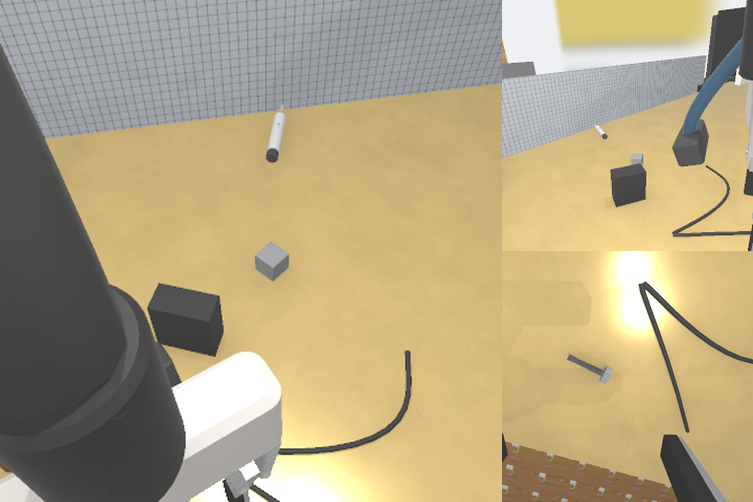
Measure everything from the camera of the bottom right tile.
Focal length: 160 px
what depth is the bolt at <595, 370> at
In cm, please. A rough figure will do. 17 cm.
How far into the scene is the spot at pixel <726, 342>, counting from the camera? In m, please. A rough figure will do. 0.19 m.
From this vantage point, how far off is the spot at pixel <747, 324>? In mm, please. 185 mm.
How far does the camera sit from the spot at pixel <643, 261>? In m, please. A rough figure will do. 0.15 m.
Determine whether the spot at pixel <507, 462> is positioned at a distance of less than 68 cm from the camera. No.
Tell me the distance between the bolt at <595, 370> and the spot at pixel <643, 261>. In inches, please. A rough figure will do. 5 in.
